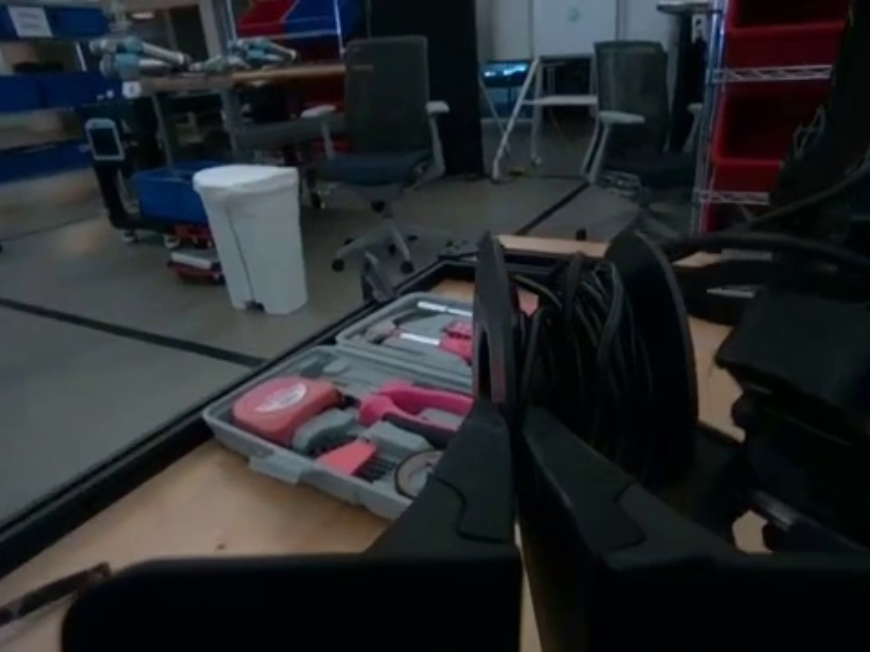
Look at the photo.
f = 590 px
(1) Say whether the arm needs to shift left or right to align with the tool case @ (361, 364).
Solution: The answer is left.
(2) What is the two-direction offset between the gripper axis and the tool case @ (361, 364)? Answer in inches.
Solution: It's 3.5 in left and 4.9 in down.
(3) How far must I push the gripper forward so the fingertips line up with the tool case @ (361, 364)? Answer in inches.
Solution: That'd be 12.5 in.
